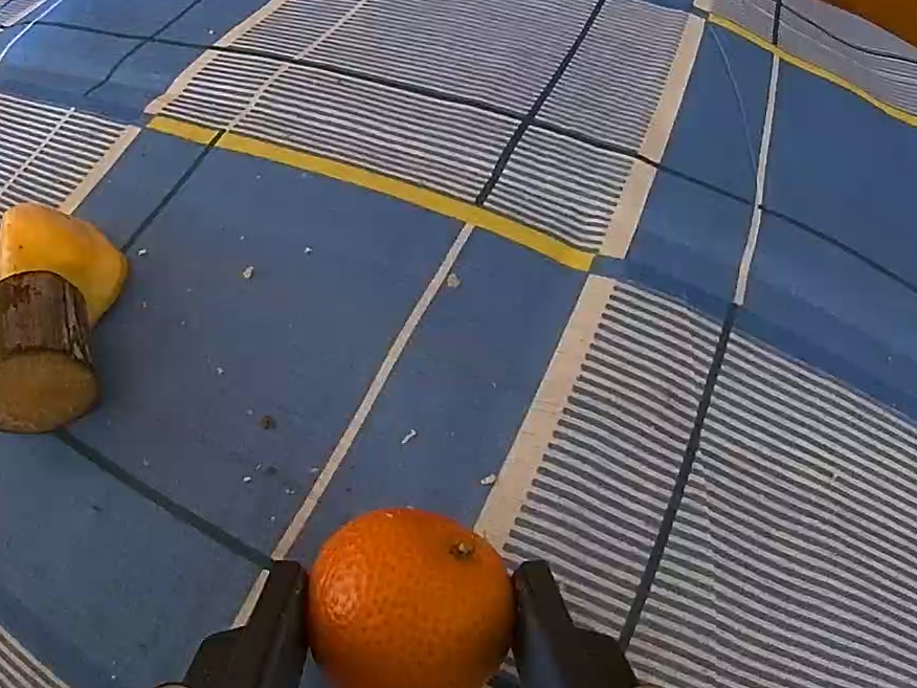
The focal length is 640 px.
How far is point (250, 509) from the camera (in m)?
0.145
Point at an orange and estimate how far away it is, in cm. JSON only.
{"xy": [407, 599], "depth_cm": 10.1}
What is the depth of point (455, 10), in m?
0.227
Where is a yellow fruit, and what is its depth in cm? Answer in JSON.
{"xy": [35, 235], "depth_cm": 15.3}
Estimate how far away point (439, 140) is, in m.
0.193
